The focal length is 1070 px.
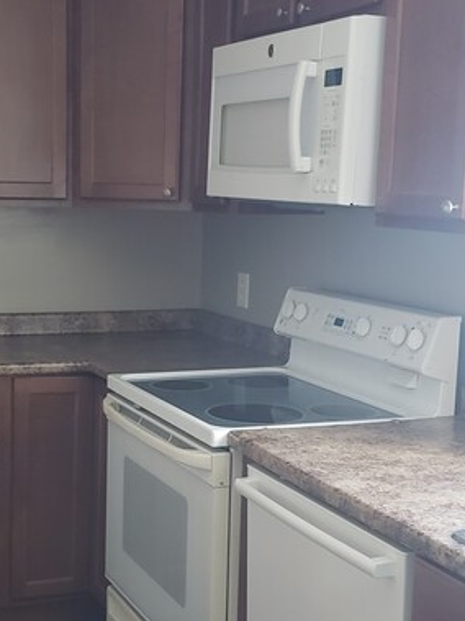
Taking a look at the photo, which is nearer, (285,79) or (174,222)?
(285,79)

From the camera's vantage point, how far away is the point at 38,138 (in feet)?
11.0

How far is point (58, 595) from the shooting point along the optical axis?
3.26 meters

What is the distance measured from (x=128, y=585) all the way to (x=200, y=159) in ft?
4.24

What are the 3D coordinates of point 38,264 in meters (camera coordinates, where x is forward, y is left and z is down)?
(3.69, 0.67, -0.16)

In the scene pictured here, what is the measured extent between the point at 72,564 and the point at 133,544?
54 centimetres

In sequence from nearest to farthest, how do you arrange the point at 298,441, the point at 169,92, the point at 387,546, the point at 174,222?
the point at 387,546 → the point at 298,441 → the point at 169,92 → the point at 174,222

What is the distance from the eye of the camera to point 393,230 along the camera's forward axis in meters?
2.84

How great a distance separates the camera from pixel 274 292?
3455 millimetres

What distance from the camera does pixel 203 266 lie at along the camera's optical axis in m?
3.94

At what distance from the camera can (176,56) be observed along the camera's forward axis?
3287 mm

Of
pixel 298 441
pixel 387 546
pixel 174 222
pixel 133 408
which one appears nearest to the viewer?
pixel 387 546

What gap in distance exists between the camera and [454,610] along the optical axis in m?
1.67

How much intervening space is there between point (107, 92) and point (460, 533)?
6.83 feet

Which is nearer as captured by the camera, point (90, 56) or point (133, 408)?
point (133, 408)

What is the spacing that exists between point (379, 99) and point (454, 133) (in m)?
0.28

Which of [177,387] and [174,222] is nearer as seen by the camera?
[177,387]

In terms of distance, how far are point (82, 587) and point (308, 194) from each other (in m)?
1.52

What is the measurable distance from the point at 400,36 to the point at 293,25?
1.58 feet

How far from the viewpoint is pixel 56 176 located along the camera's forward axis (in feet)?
11.1

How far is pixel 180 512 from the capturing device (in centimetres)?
250

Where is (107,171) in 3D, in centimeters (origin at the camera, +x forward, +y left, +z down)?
(337, 40, -44)

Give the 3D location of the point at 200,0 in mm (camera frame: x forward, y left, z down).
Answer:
(3232, 99, -918)
